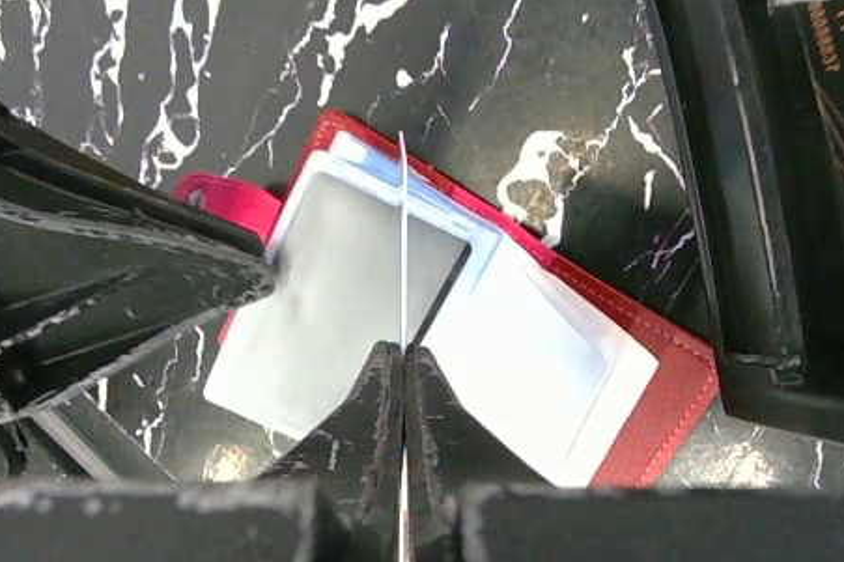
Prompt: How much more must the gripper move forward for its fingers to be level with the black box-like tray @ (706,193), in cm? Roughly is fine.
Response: Approx. 4 cm.

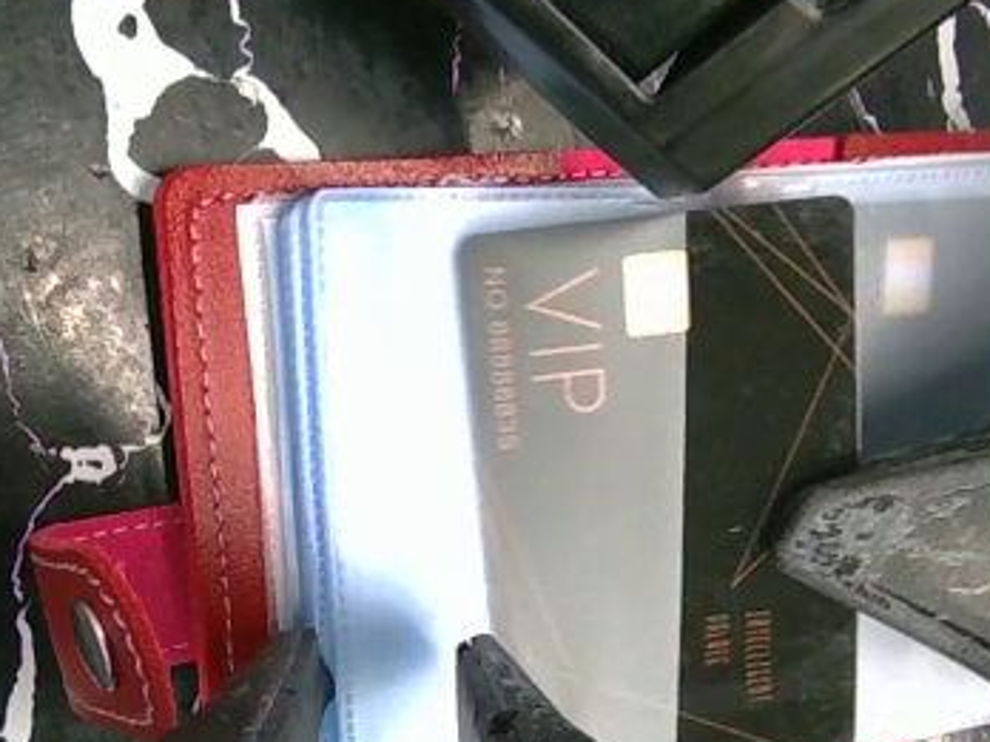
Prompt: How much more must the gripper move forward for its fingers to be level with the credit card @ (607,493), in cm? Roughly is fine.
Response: Approx. 2 cm.

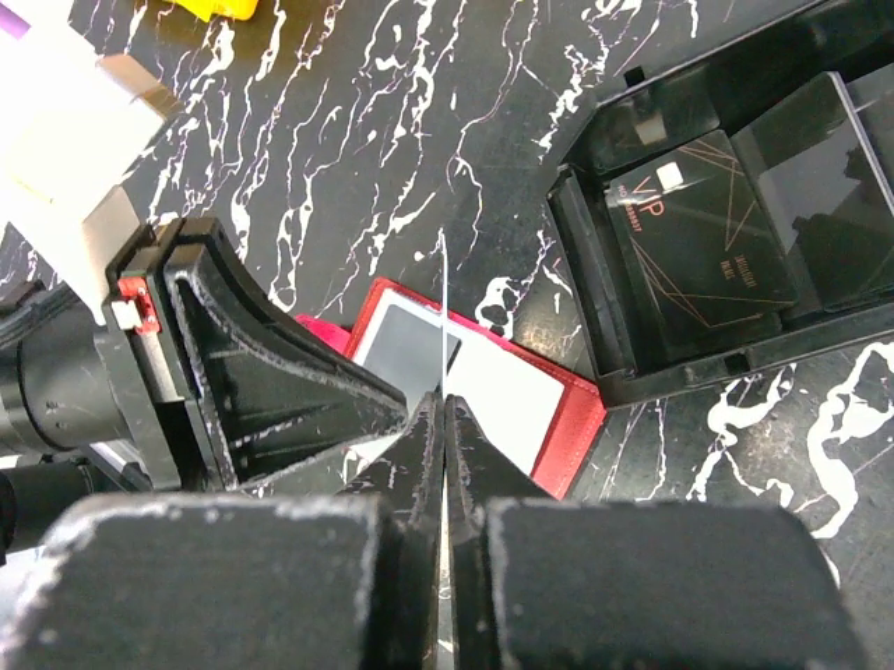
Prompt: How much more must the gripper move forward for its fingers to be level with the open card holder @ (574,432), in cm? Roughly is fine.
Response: Approx. 6 cm.

